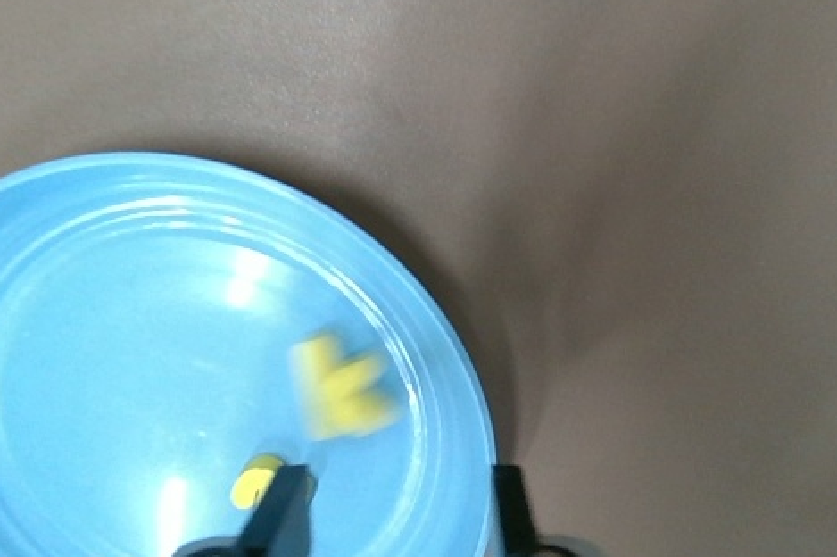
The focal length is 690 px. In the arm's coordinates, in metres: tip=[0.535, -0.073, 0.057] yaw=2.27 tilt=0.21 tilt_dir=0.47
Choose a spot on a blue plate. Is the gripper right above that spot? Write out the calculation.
Blue plate: pixel (25, 343)
Where the gripper would land: (415, 391)
Gap right in the image ~ -0.126 m
Gap up in the image ~ 0.015 m
Image right, in the arm's axes = (cos(yaw), sin(yaw)) = (cos(2.27), sin(2.27)) = (-0.644, 0.765)
Image up, in the arm's axes = (-sin(yaw), cos(yaw)) = (-0.765, -0.644)
Move = gap right * image right + gap up * image up = -0.126 * (-0.644, 0.765) + 0.015 * (-0.765, -0.644) = (0.070, -0.106) m
New position = tip + move = (0.535, -0.073) + (0.070, -0.106) = (0.605, -0.179) m
Distance to move = sqrt(0.070**2 + (-0.106)**2) = 0.127 m
Lined up (within 0.02 m)? 0.127 >= 0.02, so no
